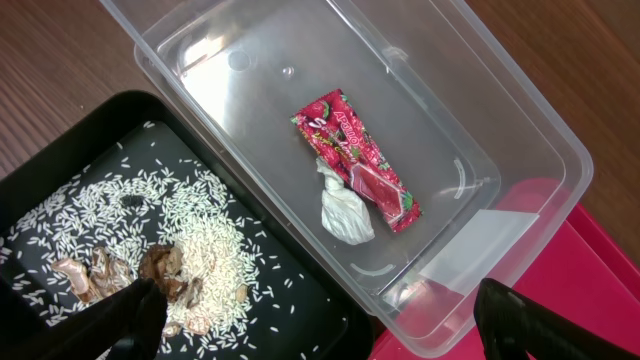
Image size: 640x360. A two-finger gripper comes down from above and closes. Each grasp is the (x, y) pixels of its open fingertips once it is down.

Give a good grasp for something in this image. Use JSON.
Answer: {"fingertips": [[309, 171], [406, 180]]}

